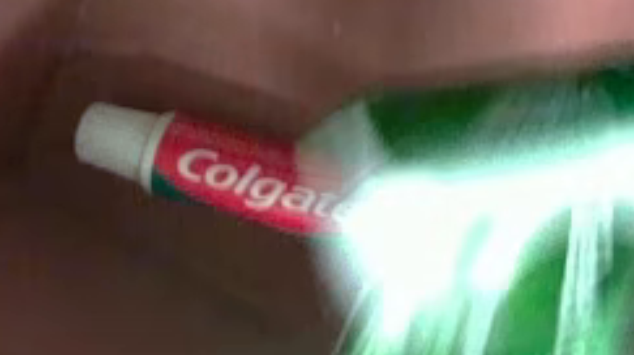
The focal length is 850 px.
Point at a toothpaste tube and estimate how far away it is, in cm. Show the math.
Position in the image: (191, 160)
Edges: (201, 202), (222, 130)
Apparent size = sqrt((222 - 201)**2 + (202 - 130)**2) = 75 px
True size ~ 1.9 cm
Depth = focal length * true size / apparent size = 850 * 1.9 / 75 = 21.5 cm
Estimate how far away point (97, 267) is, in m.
0.224
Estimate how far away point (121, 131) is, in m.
0.215
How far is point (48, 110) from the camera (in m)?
0.234
